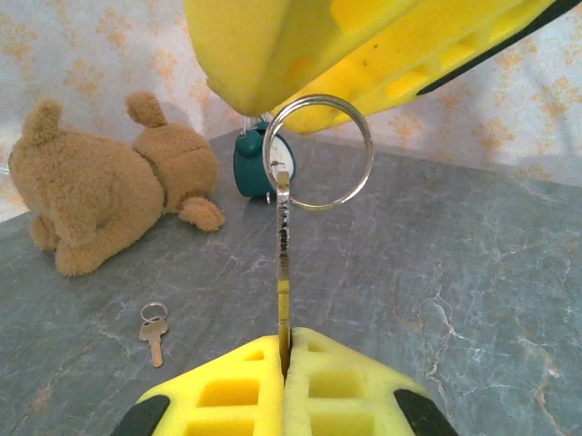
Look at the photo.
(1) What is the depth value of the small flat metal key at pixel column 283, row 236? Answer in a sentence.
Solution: The distance between the lens and the small flat metal key at pixel column 283, row 236 is 0.065 meters.
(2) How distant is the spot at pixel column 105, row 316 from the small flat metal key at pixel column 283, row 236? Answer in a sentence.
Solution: The distance separating the small flat metal key at pixel column 283, row 236 and the spot at pixel column 105, row 316 is roughly 0.315 meters.
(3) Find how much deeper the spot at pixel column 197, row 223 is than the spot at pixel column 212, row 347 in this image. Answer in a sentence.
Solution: From the camera, the spot at pixel column 197, row 223 is more distant than the spot at pixel column 212, row 347 by 0.140 meters.
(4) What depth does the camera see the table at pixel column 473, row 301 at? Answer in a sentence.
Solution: From where the picture was taken, the table at pixel column 473, row 301 is about 0.306 meters away.
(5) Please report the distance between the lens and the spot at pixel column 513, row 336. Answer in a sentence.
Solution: The spot at pixel column 513, row 336 appears at a camera distance of 0.271 meters.
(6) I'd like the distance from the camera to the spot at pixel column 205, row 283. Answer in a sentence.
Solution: The z-distance from the camera to the spot at pixel column 205, row 283 is 0.350 meters.
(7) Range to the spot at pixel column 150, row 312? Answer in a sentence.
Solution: In camera coordinates, the spot at pixel column 150, row 312 has a depth of 0.322 meters.
